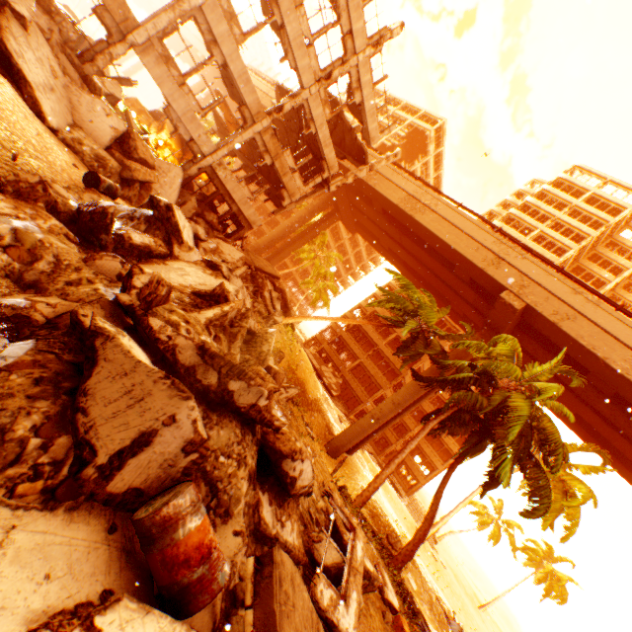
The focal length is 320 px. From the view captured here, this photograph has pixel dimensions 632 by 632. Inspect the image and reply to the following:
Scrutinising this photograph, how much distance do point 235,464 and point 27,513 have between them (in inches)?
96.0

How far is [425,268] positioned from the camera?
32500 mm

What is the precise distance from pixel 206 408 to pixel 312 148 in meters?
20.0

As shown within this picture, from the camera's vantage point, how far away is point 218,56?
13.3 m

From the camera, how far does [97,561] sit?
2576 mm

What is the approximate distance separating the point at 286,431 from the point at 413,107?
2733 inches

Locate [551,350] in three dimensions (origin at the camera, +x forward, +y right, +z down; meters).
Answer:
(23.17, 17.27, 2.50)

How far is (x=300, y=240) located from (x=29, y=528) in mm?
39521

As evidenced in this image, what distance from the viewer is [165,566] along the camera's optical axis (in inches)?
101

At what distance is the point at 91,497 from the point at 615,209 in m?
59.3

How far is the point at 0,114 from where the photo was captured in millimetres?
6645

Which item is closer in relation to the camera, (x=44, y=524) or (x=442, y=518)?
(x=44, y=524)

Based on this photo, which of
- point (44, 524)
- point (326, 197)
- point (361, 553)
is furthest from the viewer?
point (326, 197)

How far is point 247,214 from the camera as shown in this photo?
1908cm

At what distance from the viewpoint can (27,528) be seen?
2428 millimetres

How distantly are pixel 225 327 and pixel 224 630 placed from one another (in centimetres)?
471

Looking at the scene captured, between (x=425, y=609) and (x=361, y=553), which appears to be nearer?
(x=361, y=553)

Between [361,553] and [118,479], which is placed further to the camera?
[361,553]

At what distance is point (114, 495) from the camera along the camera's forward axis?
9.64ft

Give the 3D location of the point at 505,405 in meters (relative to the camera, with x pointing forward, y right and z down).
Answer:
(15.43, 9.23, 4.36)

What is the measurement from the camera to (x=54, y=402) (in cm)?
309

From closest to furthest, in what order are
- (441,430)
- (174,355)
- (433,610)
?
1. (174,355)
2. (441,430)
3. (433,610)

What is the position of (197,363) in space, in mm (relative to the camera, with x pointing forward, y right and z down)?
(4633, -1730, 702)
